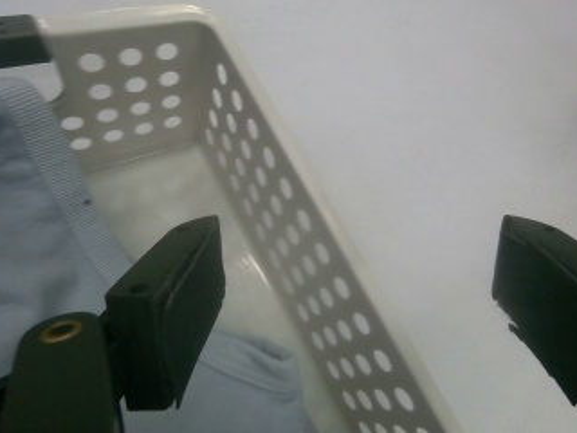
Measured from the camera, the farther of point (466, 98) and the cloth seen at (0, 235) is point (466, 98).
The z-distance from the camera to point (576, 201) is 30.7 cm.
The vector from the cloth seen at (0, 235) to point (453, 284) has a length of 23.4 cm.
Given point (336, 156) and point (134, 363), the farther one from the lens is point (336, 156).
